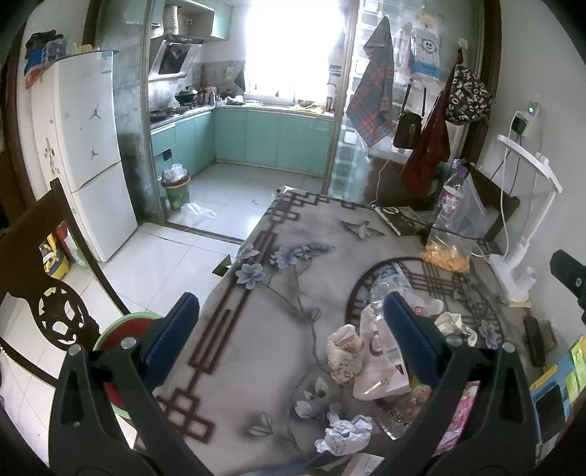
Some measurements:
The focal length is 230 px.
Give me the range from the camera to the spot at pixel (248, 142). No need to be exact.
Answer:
258 cm.
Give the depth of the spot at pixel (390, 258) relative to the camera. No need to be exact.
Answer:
52 cm.
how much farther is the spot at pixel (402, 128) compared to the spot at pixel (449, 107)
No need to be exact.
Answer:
22 cm.
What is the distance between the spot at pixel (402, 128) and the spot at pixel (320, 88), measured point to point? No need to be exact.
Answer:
204 cm.
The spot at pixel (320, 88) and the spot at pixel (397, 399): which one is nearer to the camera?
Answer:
The spot at pixel (397, 399).
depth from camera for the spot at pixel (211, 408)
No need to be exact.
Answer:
22 cm.
